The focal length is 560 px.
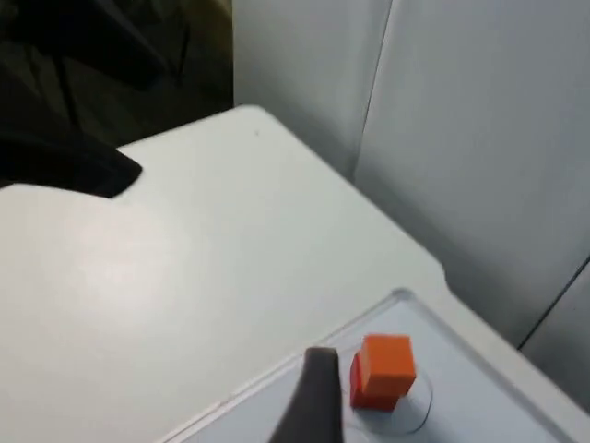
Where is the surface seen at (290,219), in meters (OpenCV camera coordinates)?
(-0.005, -0.028, 0.867)

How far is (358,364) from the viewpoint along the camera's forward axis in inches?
25.23

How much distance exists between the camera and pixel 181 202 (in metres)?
0.869

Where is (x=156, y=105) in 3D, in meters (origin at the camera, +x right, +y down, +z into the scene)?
(-0.550, -0.527, 2.256)

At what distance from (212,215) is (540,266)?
466mm

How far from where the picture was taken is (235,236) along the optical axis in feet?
2.729

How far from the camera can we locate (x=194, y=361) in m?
0.692

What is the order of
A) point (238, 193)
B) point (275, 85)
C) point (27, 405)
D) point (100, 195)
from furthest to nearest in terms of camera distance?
point (275, 85), point (238, 193), point (27, 405), point (100, 195)

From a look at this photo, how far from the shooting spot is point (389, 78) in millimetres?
828

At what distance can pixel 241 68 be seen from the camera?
120.2cm

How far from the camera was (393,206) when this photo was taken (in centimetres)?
95.9

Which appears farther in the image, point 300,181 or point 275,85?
point 275,85

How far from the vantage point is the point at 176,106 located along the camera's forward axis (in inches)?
89.11

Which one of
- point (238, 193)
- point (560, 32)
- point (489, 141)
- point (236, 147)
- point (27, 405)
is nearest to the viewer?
point (560, 32)

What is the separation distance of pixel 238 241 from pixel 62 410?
1.053 feet

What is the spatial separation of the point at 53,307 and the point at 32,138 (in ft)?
1.899

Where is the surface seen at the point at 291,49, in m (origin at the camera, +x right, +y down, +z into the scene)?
(-0.004, -0.336, 1.008)

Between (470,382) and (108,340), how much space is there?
45.3 centimetres

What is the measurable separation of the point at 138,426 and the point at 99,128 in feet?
5.632

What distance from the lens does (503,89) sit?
669 mm

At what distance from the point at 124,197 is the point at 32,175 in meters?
0.666

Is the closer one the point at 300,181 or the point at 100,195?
the point at 100,195

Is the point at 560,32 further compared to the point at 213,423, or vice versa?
the point at 213,423
